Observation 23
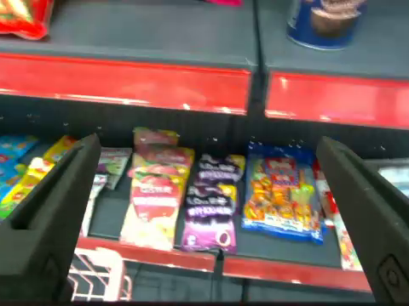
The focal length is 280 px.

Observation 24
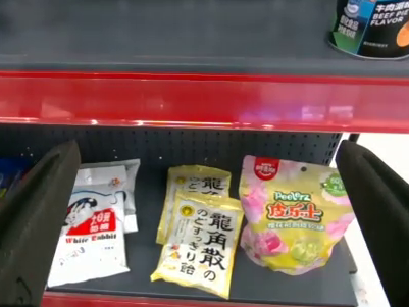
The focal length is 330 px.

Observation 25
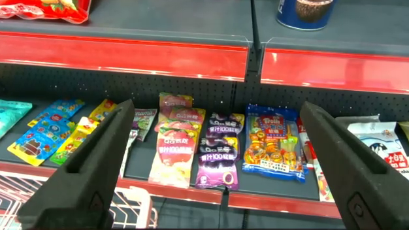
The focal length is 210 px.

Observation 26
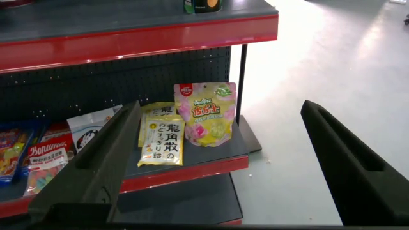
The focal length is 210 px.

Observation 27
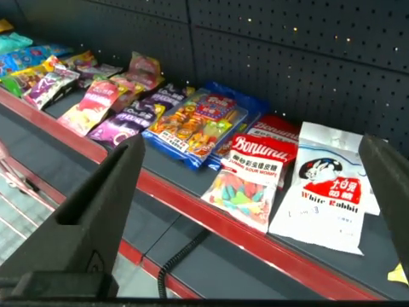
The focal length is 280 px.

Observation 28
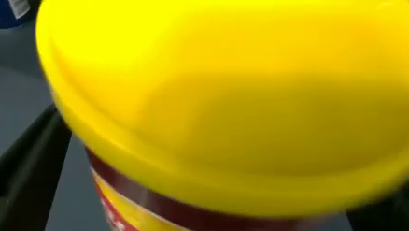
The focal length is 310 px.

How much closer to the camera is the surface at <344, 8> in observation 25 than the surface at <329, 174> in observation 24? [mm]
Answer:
178 millimetres
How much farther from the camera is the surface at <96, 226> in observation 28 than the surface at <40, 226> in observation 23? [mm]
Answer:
145 millimetres
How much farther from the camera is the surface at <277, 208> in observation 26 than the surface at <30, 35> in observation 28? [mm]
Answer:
659 millimetres
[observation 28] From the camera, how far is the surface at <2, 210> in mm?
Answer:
67 millimetres
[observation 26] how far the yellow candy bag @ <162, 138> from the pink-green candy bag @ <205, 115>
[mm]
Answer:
167 millimetres
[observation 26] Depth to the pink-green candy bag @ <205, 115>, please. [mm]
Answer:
605 millimetres
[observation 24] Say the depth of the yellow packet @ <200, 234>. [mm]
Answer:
598 millimetres
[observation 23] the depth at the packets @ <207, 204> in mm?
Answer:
606 millimetres
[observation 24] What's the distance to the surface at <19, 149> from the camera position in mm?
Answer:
719 millimetres
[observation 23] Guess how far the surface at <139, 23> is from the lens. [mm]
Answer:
312 millimetres
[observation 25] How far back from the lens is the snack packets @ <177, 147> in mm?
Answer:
589 millimetres
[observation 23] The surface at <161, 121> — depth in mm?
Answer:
689 millimetres
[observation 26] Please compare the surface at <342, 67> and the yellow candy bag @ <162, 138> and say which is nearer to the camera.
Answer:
the yellow candy bag @ <162, 138>
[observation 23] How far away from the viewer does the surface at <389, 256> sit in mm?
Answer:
83 millimetres
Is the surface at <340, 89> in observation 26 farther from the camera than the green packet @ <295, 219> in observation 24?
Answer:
yes
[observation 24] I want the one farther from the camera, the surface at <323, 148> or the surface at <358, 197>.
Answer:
the surface at <323, 148>
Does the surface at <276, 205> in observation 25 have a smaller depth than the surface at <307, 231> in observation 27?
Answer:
no
